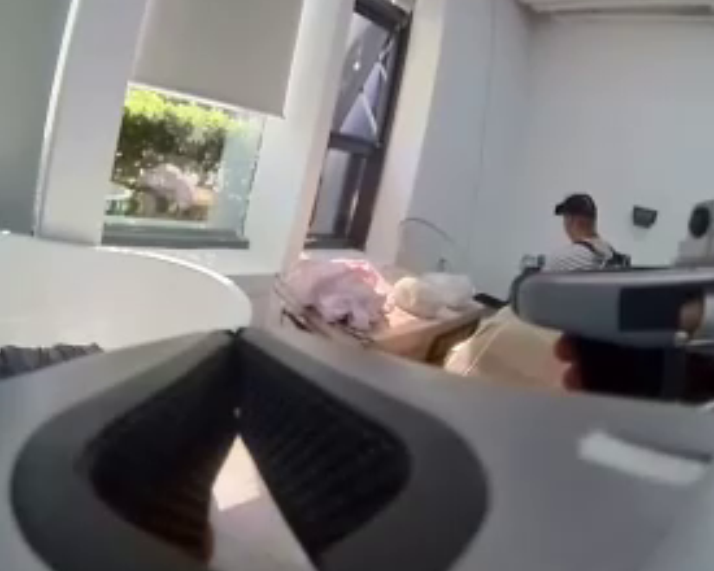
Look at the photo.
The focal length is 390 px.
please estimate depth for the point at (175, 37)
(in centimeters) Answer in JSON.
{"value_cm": 109.9}
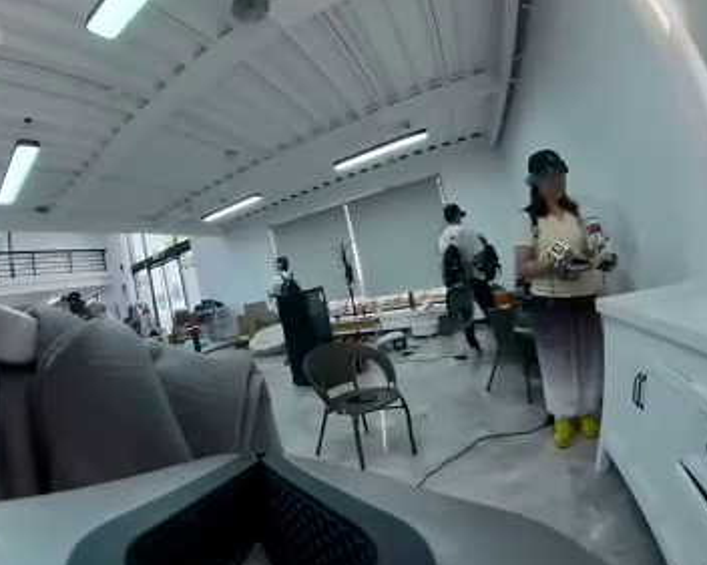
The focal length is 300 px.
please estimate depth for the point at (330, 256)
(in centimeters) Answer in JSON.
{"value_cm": 468.9}
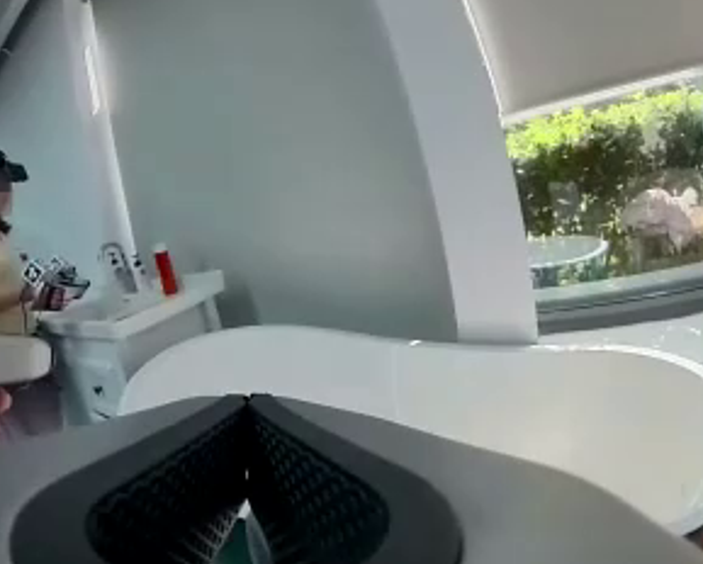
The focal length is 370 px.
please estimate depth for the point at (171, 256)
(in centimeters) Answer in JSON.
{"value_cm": 158.9}
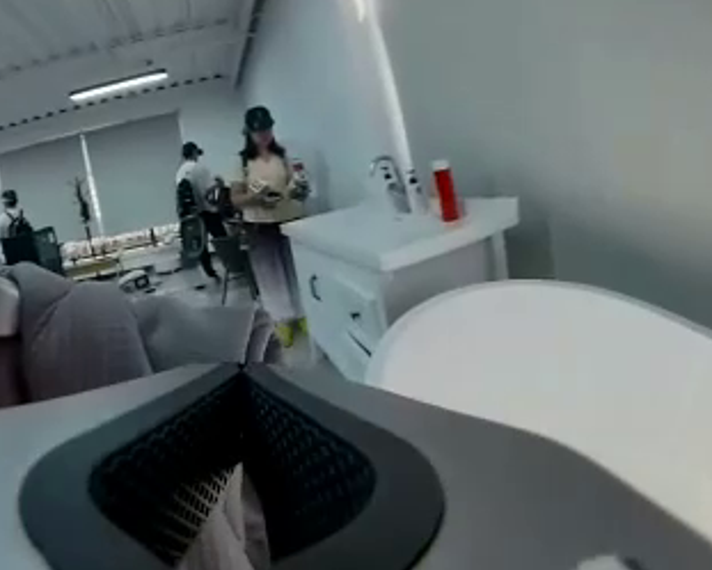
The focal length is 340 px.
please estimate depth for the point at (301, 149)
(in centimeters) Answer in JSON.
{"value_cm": 273.1}
